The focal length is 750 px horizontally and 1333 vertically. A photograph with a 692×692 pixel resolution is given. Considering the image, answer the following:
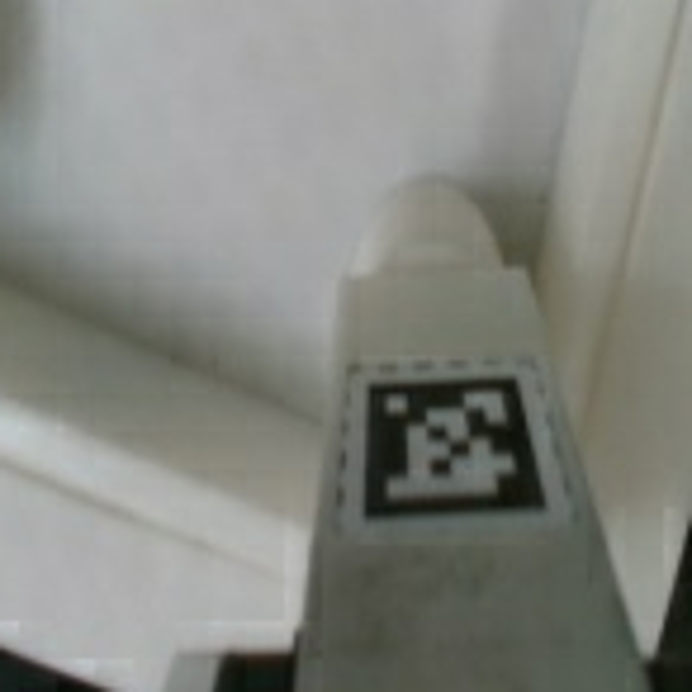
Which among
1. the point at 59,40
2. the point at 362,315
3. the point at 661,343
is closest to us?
the point at 362,315

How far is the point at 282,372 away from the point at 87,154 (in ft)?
0.149

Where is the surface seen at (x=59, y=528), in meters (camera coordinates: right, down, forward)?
(-0.050, 0.018, 0.138)

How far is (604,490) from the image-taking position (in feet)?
0.435

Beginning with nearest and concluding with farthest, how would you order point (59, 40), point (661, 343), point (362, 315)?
point (362, 315) < point (661, 343) < point (59, 40)

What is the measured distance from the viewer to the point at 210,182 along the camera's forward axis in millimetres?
153

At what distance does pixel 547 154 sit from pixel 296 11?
0.052 metres

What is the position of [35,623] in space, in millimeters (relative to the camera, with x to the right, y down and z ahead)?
(-55, 28, 140)

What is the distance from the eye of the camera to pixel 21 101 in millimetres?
152

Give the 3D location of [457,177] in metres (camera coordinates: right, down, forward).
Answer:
(0.023, -0.019, 0.150)

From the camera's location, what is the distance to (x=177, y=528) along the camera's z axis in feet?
0.452

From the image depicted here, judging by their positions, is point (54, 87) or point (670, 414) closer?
point (670, 414)

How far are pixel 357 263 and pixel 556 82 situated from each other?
45 millimetres

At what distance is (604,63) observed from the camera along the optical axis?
12.8 centimetres

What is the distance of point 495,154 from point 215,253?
0.058 meters

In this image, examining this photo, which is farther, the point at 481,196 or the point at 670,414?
the point at 481,196

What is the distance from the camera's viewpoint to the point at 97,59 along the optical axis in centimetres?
15.0

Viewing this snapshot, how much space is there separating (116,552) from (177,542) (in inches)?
0.42

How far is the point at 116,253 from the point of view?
157 millimetres

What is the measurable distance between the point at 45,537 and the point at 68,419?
1.2 cm

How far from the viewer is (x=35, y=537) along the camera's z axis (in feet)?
0.453

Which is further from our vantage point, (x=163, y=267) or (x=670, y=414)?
(x=163, y=267)

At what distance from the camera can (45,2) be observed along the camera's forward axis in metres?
0.148
